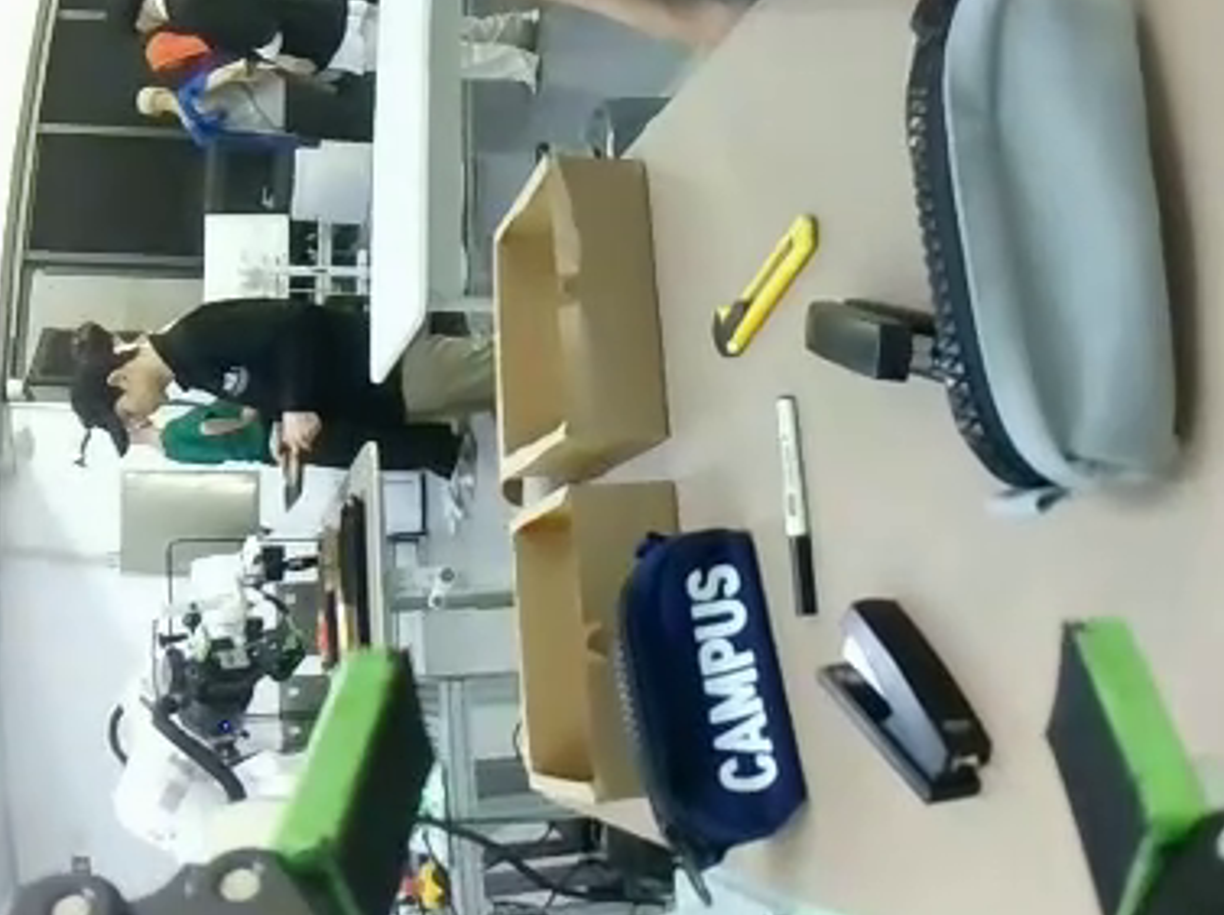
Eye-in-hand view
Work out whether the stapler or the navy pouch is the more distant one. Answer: The navy pouch.
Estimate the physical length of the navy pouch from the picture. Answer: 8.2 inches.
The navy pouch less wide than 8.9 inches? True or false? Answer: True.
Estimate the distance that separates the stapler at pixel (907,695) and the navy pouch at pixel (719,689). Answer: 7.8 inches.
